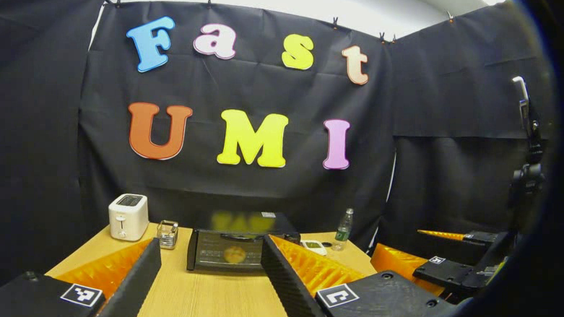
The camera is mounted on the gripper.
In this image, is point column 198, row 146 over 600 mm away from the camera? Format: JSON

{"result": true}

Compute the depth of point column 272, row 229 in camera coordinates. (Unit: mm) Format: JSON

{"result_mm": 657}

Please compare point column 376, row 50 and point column 214, row 53 and say which is nearer to the camera. Format: JSON

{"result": "point column 214, row 53"}

